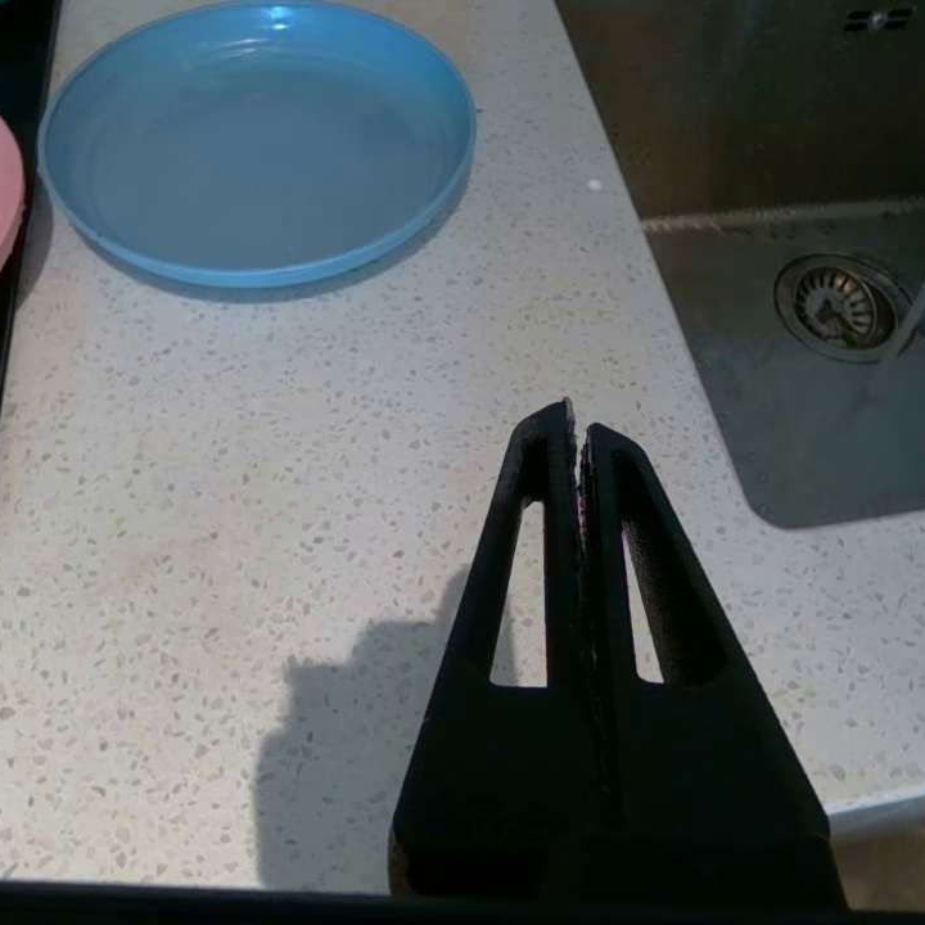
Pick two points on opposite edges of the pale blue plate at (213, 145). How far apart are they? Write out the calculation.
Physical span ≈ 18.9 cm
Opposite edges: (39, 149), (473, 140)
Span in pixels = √((473 − 39)² + (149 − 140)²) = 434 px
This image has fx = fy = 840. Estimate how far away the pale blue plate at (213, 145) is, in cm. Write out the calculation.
Depth = focal length × physical span ÷ span in pixels = 840 × 18.9 ÷ 434 = 36.6 cm
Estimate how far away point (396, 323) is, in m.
0.351
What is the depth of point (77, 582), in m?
0.284
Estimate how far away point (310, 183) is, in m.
0.392
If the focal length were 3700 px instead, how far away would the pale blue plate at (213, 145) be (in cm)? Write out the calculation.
Depth = focal length × physical span ÷ span in pixels = 3700 × 18.9 ÷ 434 = 161.1 cm
